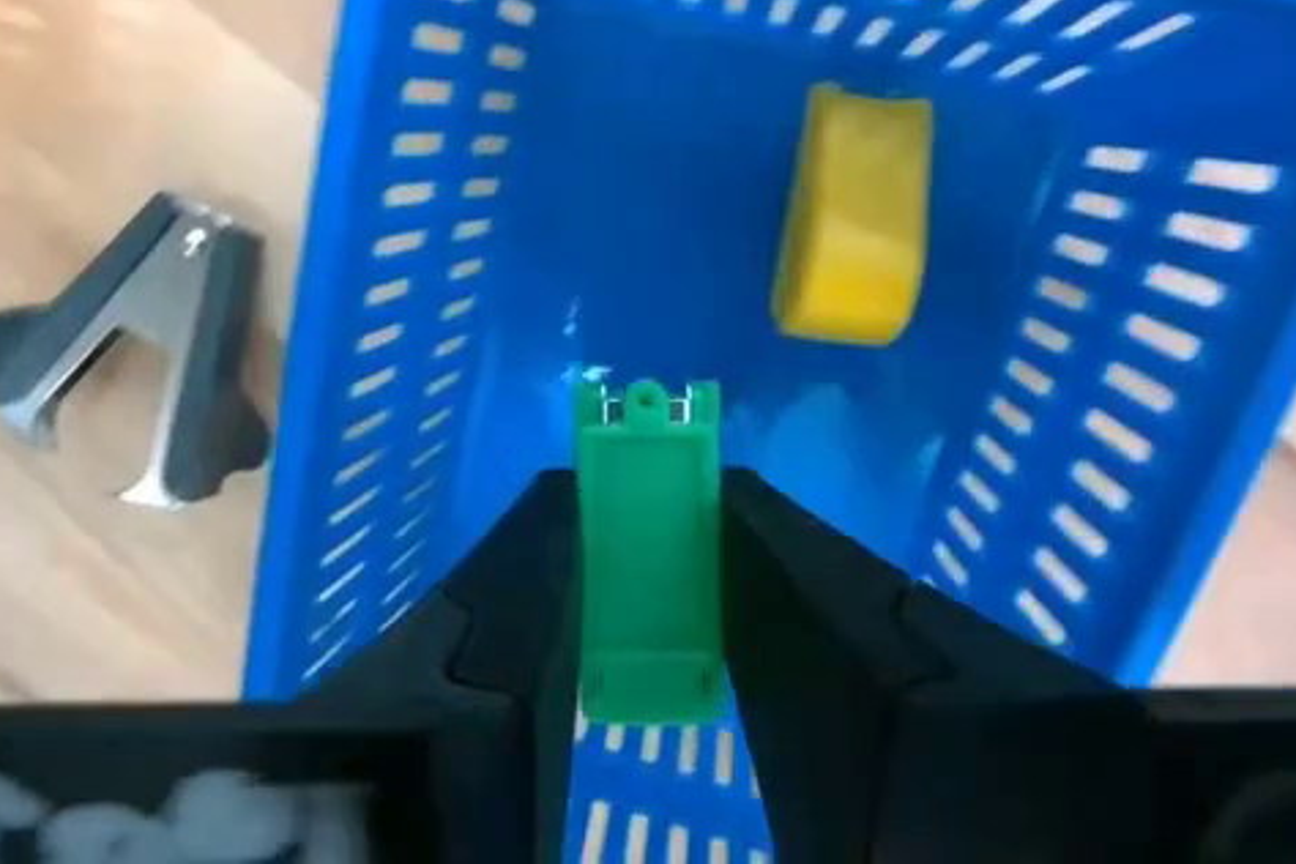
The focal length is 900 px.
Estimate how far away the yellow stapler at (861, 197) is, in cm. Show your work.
Physical size ≈ 3.6 cm
Opposite edges: (838, 342), (878, 99)
Size in the image = √((878 - 838)² + (342 - 99)²) = 246 px
Distance = focal length × physical size / size in the image = 900 × 3.6 / 246 = 13.2 cm
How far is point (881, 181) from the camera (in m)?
0.128
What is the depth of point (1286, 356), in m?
0.100
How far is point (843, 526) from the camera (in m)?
0.167
